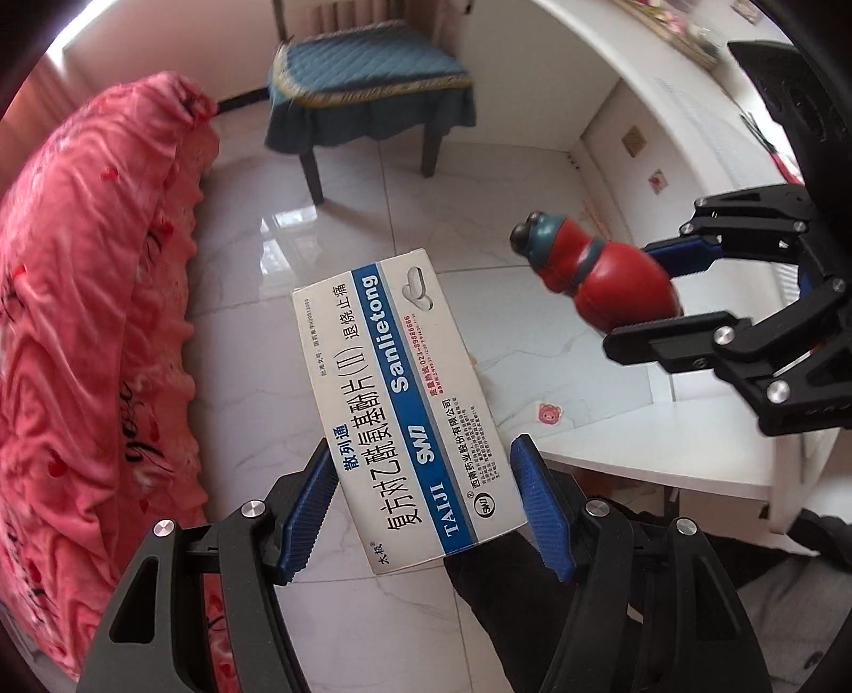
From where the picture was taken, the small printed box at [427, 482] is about 10 centimeters away.
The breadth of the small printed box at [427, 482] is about 5 centimeters.
